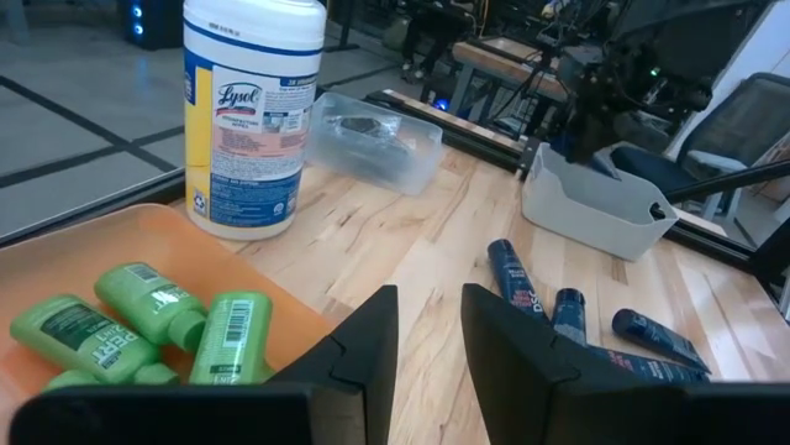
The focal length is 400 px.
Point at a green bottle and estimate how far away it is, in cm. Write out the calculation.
Location: (163, 310)
Opposite edges: (137, 329), (169, 281)
Size in pixels = √((169 - 137)² + (329 - 281)²) = 58 px
Physical size ≈ 3.6 cm
Depth = focal length · physical size / size in pixels = 400 · 3.6 / 58 = 24.8 cm
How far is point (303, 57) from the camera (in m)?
0.306
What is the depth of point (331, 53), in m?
4.671
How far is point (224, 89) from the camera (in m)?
0.299
